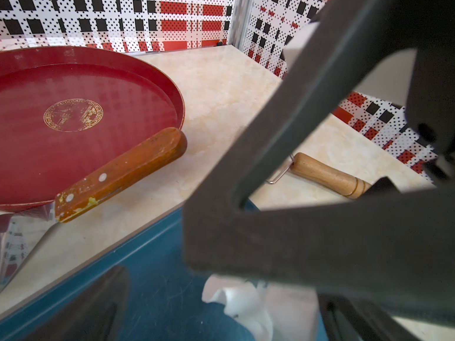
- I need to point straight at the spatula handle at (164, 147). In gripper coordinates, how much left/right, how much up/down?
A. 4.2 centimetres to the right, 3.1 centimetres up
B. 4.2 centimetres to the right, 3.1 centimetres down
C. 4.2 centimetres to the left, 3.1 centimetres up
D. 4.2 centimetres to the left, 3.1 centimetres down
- C. 4.2 centimetres to the left, 3.1 centimetres up
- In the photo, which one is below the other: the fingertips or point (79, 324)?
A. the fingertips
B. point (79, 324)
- B. point (79, 324)
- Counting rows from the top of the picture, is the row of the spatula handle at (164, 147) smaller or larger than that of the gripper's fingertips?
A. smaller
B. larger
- A. smaller
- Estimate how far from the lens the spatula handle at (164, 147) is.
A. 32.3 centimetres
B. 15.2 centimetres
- B. 15.2 centimetres
